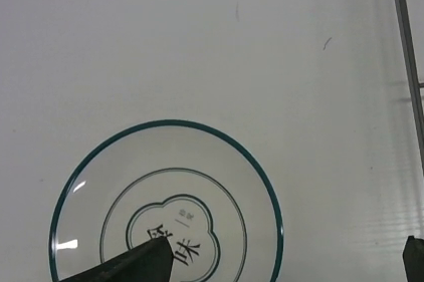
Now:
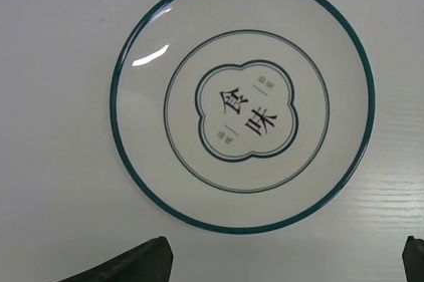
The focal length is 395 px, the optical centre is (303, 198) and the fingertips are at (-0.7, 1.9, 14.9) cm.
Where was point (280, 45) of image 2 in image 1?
[195, 178]
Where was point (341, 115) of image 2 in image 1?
[257, 234]
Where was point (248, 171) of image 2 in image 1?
out of view
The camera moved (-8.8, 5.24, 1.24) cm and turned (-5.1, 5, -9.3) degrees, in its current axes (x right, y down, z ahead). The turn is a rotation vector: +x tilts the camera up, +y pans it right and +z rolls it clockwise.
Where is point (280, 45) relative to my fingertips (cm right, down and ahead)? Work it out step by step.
Same point in image 1: (195, 178)
Lens distortion: small
Without the rotation = (195, 178) rotated by (5.1, -5, 9.3) degrees = (164, 121)
Shift in x = 164 − 280 = -116 px
Pixels from centre = 164 − 303 = -139 px
Depth = (focal length × move right − pixels from centre × move ahead) ÷ shift = (395 × (-8.8) − (-139) × 1.24) ÷ (-116) = (-3476 − (-172.36)) ÷ (-116) = -3303.64 ÷ (-116) = 28.5 cm
Right of the camera = (x − centre x) × depth ÷ focal length = (280 − 303) × 28.5 ÷ 395 = -1.7 cm
Down from the camera = (y − centre y) × depth ÷ focal length = (45 − 198) × 28.5 ÷ 395 = -11.0 cm
From the fingertips = (right, down, depth) − fingertips = (-1.7, -11.0, 28.5) − (-0.7, 1.9, 14.9) = (-1.0, -12.9, 13.6) cm
Is that point where the fingertips would close? no
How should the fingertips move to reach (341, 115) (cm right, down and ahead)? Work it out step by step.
Same point in image 1: (257, 234)
Lens distortion: small
Without the rotation = (257, 234) rotated by (5.1, -5, 9.3) degrees = (220, 188)
Shift in x = 220 − 341 = -121 px
Pixels from centre = 220 − 303 = -83 px
Depth = (focal length × move right − pixels from centre × move ahead) ÷ shift = (395 × (-8.8) − (-83) × 1.24) ÷ (-121) = (-3476 − (-102.92)) ÷ (-121) = -3373.08 ÷ (-121) = 27.9 cm
Right of the camera = (x − centre x) × depth ÷ focal length = (341 − 303) × 27.9 ÷ 395 = 2.7 cm
Down from the camera = (y − centre y) × depth ÷ focal length = (115 − 198) × 27.9 ÷ 395 = -5.9 cm
From the fingertips = (right, down, depth) − fingertips = (2.7, -5.9, 27.9) − (-0.7, 1.9, 14.9) = (3.4, -7.8, 13.0) cm
Is that point where the fingertips would close? no
